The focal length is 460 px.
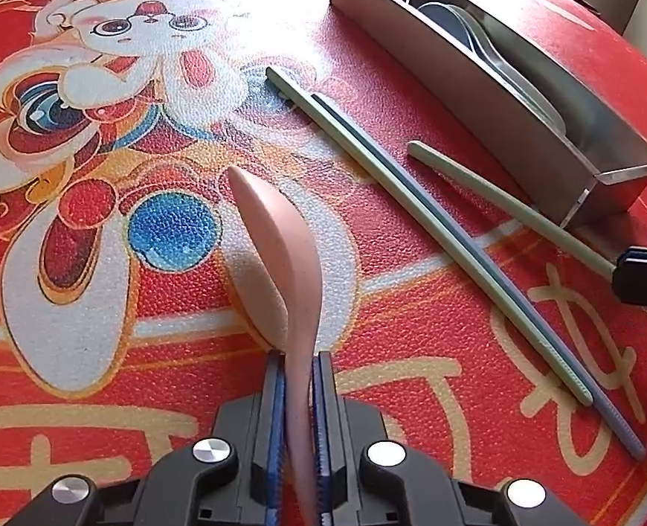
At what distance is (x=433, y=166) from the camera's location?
0.701 feet

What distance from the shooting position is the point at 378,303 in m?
0.159

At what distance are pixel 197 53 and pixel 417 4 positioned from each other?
0.222 meters

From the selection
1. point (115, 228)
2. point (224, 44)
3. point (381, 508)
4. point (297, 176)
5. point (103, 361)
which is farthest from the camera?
point (224, 44)

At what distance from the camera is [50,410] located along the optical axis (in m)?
0.111

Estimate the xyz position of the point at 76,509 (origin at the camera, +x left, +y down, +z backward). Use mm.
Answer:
(40, 42, -61)

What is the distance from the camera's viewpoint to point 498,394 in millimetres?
144

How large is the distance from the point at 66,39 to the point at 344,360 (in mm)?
267

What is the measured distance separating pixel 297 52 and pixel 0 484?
272mm

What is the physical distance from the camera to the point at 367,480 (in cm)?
7.9

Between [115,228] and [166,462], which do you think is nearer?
[166,462]

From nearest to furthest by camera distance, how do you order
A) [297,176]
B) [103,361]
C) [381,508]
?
[381,508] → [103,361] → [297,176]

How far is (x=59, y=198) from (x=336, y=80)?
0.547 ft

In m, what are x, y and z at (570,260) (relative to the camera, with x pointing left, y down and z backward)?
(-0.117, 0.000, -0.195)

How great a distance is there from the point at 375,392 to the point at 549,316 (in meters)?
0.085

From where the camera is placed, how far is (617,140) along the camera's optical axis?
23.2 cm

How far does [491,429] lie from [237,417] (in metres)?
0.086

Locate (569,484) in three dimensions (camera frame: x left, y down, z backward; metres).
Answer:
(-0.084, 0.075, -0.126)

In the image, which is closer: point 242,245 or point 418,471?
point 418,471

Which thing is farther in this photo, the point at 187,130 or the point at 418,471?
the point at 187,130

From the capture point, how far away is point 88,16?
0.265 metres

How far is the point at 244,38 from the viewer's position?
0.270 metres

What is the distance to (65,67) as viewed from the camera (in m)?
0.219
